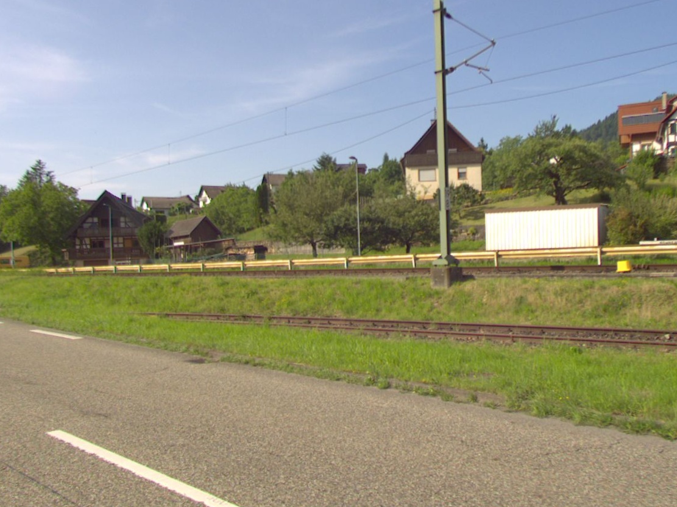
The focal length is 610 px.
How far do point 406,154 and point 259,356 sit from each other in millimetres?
65028

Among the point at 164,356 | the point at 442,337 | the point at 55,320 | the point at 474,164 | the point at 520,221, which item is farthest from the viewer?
the point at 474,164

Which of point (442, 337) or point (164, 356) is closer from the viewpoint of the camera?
point (164, 356)

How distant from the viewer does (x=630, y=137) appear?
7365cm

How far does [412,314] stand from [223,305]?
7.53 m

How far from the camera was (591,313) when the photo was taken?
12.9 m

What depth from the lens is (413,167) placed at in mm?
70518

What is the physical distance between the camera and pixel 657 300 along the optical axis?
12613 mm

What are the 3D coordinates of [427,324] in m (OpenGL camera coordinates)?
(2.07, -1.62, -14.04)

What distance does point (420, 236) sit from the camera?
47.5 meters

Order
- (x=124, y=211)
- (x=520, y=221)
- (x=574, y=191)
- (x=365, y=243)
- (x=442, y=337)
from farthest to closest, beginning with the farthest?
(x=124, y=211), (x=574, y=191), (x=365, y=243), (x=520, y=221), (x=442, y=337)

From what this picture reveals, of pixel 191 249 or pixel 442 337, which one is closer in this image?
pixel 442 337

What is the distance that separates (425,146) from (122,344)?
2580 inches

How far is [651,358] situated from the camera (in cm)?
872

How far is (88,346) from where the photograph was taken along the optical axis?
12.8 metres

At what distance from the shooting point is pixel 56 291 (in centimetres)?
2848

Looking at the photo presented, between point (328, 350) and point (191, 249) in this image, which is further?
point (191, 249)

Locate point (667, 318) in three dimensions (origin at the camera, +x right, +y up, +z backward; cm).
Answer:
(655, -125, -1199)

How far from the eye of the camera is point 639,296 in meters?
12.9

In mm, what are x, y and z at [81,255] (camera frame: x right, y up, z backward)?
(-29845, -210, -71206)

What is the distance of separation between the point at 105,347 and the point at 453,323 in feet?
24.4

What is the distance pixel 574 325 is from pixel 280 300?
9.21 meters

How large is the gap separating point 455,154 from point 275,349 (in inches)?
2464
